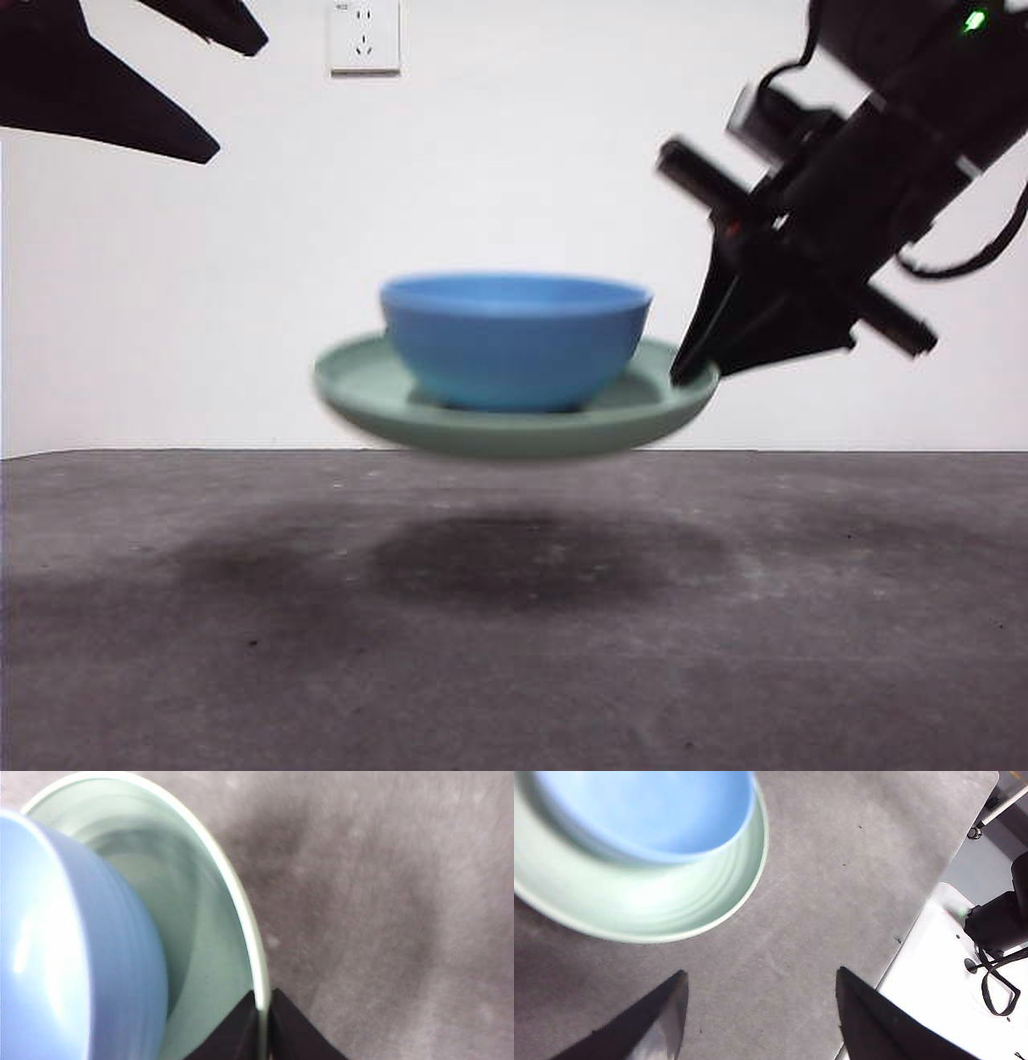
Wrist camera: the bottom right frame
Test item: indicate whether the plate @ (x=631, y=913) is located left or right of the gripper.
Left

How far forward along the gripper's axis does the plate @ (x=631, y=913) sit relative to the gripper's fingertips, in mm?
152 mm

